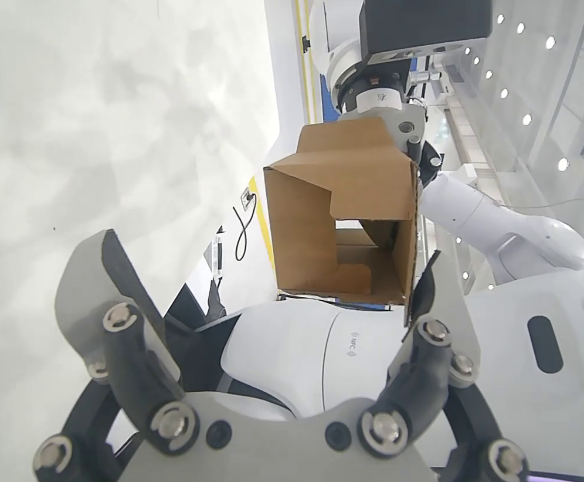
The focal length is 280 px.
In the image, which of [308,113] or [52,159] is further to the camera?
[308,113]

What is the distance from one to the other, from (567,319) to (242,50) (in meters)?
0.60

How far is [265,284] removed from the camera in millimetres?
2278

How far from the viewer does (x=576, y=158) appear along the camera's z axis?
13.257ft

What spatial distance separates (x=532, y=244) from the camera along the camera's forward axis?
47.1cm

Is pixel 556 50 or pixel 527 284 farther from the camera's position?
pixel 556 50

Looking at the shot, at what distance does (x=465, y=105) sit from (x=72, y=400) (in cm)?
790.8

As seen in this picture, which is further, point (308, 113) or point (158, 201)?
point (308, 113)

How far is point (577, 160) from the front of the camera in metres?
4.03

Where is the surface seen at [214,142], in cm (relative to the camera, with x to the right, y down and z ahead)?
(-12.2, -15.6, 43.5)

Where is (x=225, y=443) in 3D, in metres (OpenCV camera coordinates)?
(-0.014, 0.041, 0.056)

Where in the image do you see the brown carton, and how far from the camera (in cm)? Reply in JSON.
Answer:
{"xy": [303, 238], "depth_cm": 16.6}

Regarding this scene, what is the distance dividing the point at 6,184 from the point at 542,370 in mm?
507

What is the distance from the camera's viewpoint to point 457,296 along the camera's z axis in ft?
0.33

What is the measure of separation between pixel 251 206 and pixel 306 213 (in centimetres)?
181.0

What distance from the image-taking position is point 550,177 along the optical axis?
4.53 metres

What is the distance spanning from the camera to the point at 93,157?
0.24m

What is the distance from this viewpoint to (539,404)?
271 millimetres
